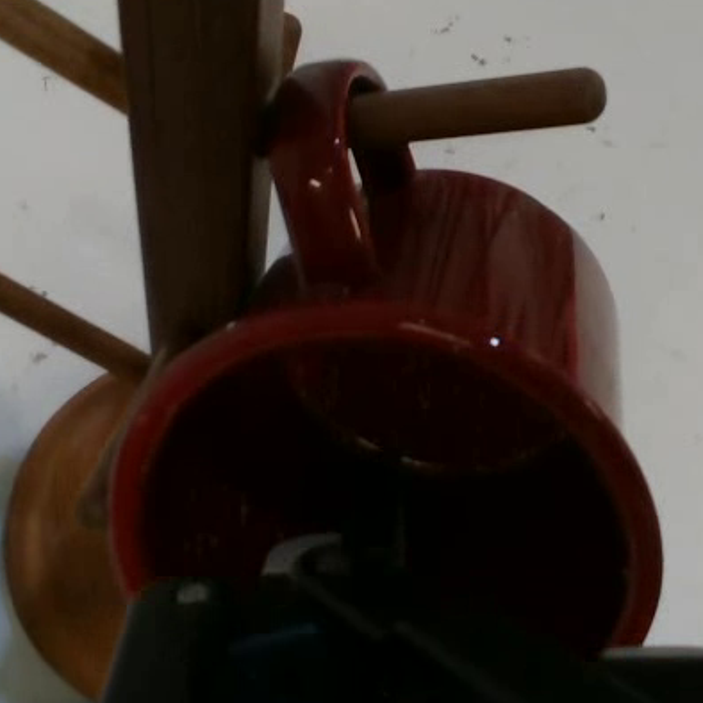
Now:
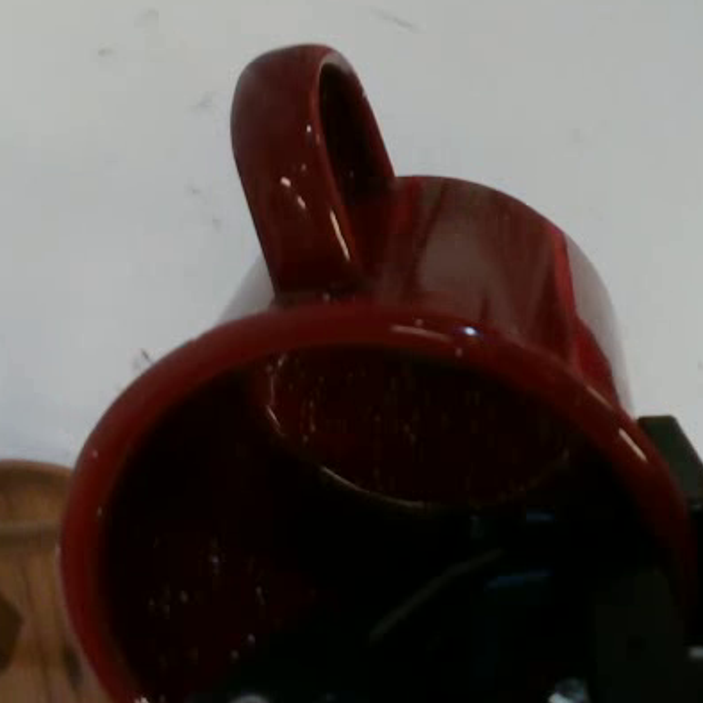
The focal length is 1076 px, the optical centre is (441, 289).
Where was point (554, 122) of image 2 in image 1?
out of view
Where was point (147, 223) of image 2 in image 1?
hidden
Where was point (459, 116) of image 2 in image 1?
[698, 89]
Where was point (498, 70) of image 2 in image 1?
out of view
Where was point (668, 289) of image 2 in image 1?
out of view
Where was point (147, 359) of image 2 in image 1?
hidden
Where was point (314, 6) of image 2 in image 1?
out of view
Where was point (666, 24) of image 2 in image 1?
out of view
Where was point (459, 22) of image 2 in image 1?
out of view
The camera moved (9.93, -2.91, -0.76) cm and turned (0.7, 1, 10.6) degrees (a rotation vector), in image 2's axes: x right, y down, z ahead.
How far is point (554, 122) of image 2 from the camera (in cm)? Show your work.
Match in image 1: out of view, so can't triangulate
Depth by eye ≈ 61.5 cm
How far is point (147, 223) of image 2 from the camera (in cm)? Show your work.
Match in image 1: hidden, so can't triangulate
Depth by eye ≈ 55.7 cm
